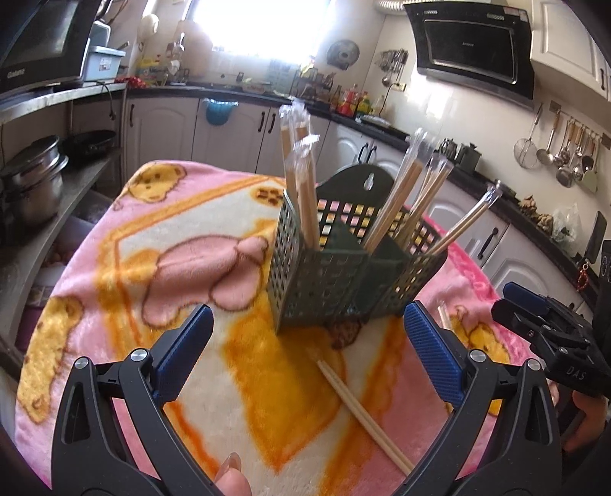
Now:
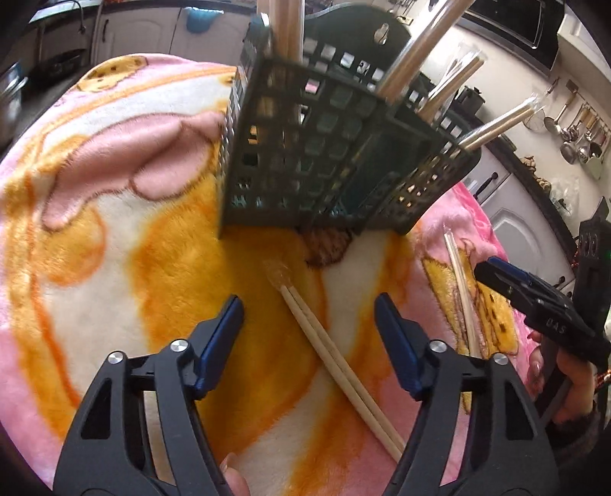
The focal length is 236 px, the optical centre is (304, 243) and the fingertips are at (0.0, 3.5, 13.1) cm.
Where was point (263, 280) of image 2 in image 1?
[306, 358]
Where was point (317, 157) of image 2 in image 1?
[333, 288]
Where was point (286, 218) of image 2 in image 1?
[317, 320]
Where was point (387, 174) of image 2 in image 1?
[378, 286]
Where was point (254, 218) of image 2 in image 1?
[298, 321]
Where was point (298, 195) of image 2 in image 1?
[324, 307]
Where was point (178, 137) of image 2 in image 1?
[236, 262]
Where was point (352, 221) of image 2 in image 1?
[360, 315]
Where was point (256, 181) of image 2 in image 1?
[299, 304]
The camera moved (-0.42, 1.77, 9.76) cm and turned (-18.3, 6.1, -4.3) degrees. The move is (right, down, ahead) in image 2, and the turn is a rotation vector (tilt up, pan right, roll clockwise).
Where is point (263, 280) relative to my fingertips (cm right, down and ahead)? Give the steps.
Same point in image 1: (306, 358)
Lens distortion: small
Corrected for the turn = (306, 358) rotated by (18.3, -6.1, 4.3) degrees = (276, 274)
Disparity in x = 276 − 263 = 13 px
Pixels from centre = 276 − 304 = -28 px
Depth = (focal length × move right − pixels from centre × move ahead) ÷ disparity = (236 × (-0.42) − (-28) × 9.76) ÷ 13 = (-99.12 − (-273.28)) ÷ 13 = 174.16 ÷ 13 = 13.4 cm
Right of the camera = (x − centre x) × depth ÷ focal length = (263 − 304) × 13.4 ÷ 236 = -2.3 cm
Down from the camera = (y − centre y) × depth ÷ focal length = (280 − 243) × 13.4 ÷ 236 = 2.1 cm
From the fingertips = (right, down, depth) − fingertips = (-2.3, 2.1, 13.4) − (0.0, 3.5, 13.1) = (-2.3, -1.4, 0.3) cm
Between the fingers? maybe
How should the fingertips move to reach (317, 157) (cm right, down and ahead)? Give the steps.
Same point in image 1: (333, 288)
Lens distortion: too large to triangulate
Depth ≈ 11.5 cm
Right of the camera ≈ 0.7 cm
Down from the camera ≈ -4.4 cm
From the fingertips = (right, down, depth) − fingertips = (0.7, -4.4, 11.5) − (0.0, 3.5, 13.1) = (0.7, -7.9, -1.6) cm
Between the fingers? no
